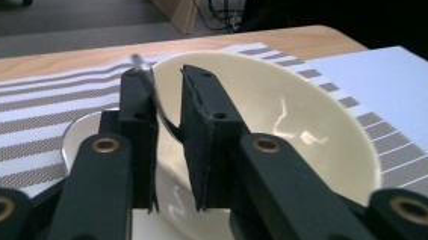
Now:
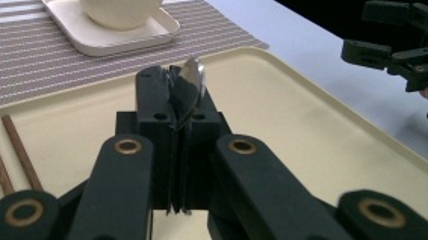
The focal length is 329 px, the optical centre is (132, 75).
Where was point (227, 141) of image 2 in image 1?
on the gripper
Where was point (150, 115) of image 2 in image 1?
on the gripper
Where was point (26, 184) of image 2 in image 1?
out of view
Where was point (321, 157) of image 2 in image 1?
out of view
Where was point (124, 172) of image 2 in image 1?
on the gripper
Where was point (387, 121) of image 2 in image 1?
out of view
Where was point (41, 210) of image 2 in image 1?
on the gripper
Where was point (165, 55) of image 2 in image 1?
out of view
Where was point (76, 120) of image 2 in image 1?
out of view
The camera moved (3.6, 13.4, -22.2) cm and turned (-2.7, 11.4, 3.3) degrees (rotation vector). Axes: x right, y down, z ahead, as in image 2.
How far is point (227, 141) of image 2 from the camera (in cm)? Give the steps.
Match in image 1: it moves with the camera, so can't triangulate
Depth by eye ~ 7.5 cm
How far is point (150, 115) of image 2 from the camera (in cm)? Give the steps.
Match in image 1: it moves with the camera, so can't triangulate
Depth by eye ~ 8.3 cm
